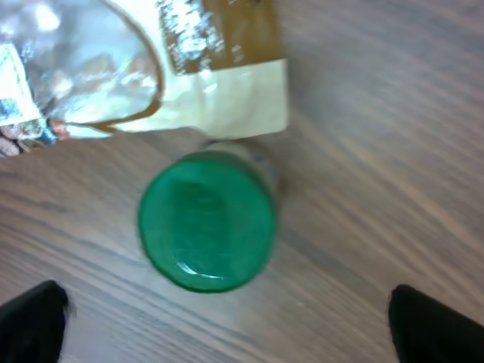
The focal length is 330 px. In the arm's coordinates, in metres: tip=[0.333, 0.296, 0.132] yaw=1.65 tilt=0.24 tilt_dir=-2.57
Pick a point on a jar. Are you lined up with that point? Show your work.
Jar: at (208, 234)
Going straight down, the gripper lands at: (249, 233)
Offset right in the image ≈ -0.019 m
Offset up in the image ≈ -0.001 m
Image right, in the arm's axes = (cos(yaw), sin(yaw)) = (cos(1.65), sin(1.65)) = (-0.079, 0.997)
Image up, in the arm's axes = (-sin(yaw), cos(yaw)) = (-0.997, -0.079)
Move = offset right × image right + offset up × image up = -0.019 × (-0.079, 0.997) + (-0.001) × (-0.997, -0.079) = (0.002, -0.019) m
New position = tip + move = (0.333, 0.296) + (0.002, -0.019) = (0.335, 0.277) m
Distance to move = √(0.002² + (-0.019)²) = 0.019 m
Lined up (within 0.02 m)? 0.019 < 0.02, so yes
